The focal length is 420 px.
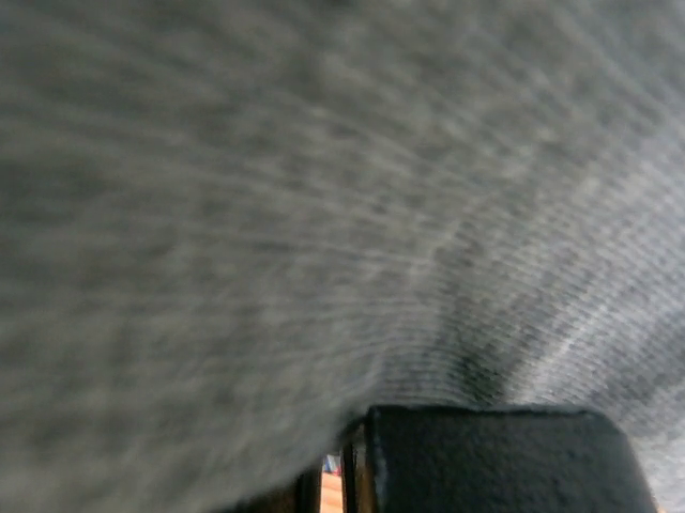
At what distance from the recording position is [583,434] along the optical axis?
33 mm

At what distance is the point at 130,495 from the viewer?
2.5cm

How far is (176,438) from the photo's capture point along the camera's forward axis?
0.027m

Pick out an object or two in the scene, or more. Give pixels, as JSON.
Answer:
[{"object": "grey sock", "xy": [321, 192]}]

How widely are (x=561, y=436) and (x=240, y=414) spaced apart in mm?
25

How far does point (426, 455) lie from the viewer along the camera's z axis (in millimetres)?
32

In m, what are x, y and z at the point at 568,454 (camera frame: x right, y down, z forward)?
(0.017, 0.015, 0.032)

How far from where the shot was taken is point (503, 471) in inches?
1.22

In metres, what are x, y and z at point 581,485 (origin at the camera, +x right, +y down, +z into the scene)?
(0.017, 0.017, 0.030)

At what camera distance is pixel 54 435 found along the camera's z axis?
23mm

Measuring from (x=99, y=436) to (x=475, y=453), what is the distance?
2.6cm

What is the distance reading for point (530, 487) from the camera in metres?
0.030

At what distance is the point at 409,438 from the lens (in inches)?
1.28
